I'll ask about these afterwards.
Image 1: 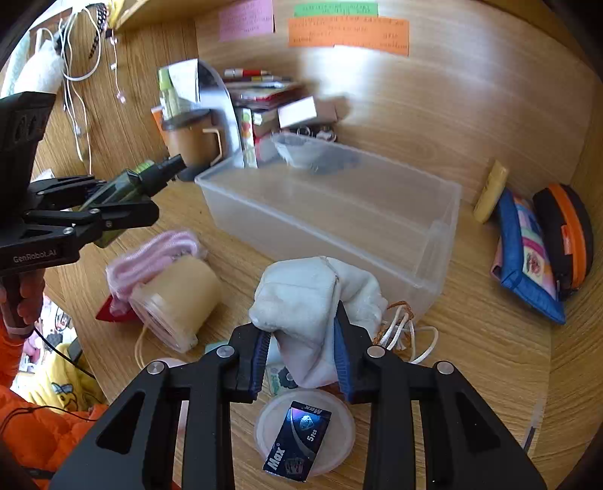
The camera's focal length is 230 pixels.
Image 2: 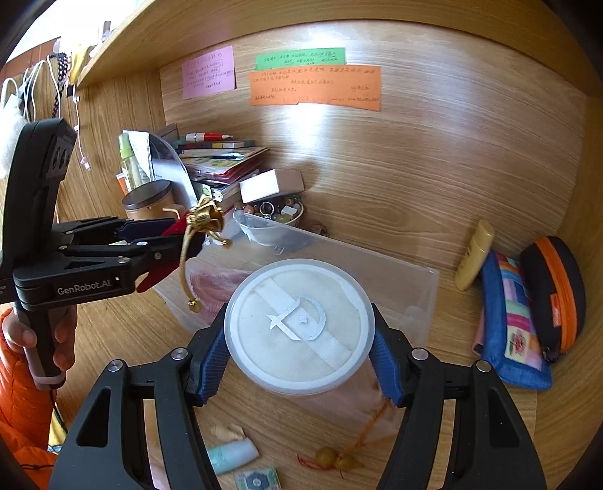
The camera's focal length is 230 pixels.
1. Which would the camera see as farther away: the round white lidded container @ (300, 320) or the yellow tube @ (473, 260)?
The yellow tube.
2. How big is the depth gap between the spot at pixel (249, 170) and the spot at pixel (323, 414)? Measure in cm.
About 19 cm.
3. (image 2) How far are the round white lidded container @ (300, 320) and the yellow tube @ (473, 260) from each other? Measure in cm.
About 28 cm.
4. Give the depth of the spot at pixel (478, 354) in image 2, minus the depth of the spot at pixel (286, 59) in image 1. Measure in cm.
-12 cm.
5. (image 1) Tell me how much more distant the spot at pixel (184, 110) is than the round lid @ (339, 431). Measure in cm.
About 24 cm.
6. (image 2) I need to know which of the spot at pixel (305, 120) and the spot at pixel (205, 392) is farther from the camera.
The spot at pixel (305, 120).
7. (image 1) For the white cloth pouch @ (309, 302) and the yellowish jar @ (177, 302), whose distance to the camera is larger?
The yellowish jar.
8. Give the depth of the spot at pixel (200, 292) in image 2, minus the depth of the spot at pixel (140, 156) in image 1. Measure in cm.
-20 cm.
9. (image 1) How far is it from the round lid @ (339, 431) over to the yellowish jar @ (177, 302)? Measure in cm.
About 14 cm.
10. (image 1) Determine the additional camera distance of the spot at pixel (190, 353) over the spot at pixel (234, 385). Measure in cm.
About 11 cm.
